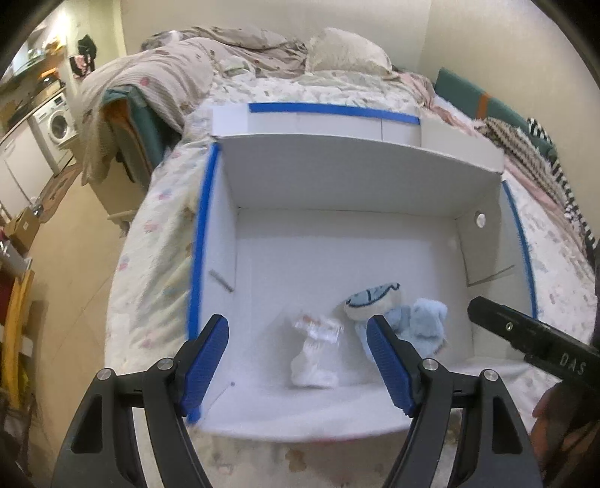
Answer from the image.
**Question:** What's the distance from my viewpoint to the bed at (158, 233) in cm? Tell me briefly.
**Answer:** The scene depth at the bed at (158, 233) is 29.6 centimetres.

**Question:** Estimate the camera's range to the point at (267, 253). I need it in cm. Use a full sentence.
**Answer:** The distance from the camera to the point at (267, 253) comes out to 27.2 centimetres.

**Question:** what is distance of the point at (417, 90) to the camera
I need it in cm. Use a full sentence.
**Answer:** Looking through the camera, the point at (417, 90) is about 74.7 centimetres away.

